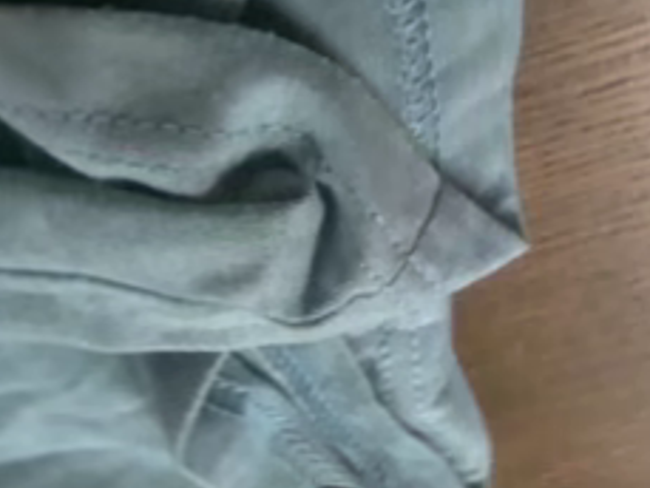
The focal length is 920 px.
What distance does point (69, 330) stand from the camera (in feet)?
0.55

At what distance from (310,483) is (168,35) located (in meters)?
0.10

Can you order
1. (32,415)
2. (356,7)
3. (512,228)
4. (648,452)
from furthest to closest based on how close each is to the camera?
(648,452), (32,415), (512,228), (356,7)

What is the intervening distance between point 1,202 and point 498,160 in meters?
0.08

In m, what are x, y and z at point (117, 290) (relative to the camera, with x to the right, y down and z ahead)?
(-0.034, 0.008, 0.159)

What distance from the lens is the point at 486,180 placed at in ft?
0.50

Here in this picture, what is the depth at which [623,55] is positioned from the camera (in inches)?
5.80

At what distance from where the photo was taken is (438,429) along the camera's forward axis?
184 mm

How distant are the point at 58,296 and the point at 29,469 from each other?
0.176 feet

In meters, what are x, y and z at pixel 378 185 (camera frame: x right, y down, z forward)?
(0.009, -0.009, 0.146)

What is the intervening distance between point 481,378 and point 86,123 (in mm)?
100

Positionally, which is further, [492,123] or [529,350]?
[529,350]

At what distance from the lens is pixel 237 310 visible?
15.7cm

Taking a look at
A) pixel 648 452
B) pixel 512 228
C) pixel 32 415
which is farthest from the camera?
pixel 648 452

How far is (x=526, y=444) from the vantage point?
0.21m

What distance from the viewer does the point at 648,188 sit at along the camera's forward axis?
16.4 centimetres

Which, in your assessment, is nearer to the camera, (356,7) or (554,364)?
(356,7)

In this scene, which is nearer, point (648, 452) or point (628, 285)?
point (628, 285)

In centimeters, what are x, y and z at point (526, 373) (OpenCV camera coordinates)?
(4.4, 2.8, 19.5)

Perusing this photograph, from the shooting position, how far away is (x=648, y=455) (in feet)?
0.70

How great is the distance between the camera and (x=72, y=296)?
0.532 ft

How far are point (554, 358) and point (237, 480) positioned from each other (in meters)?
0.07

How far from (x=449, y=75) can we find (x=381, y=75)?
0.035 feet
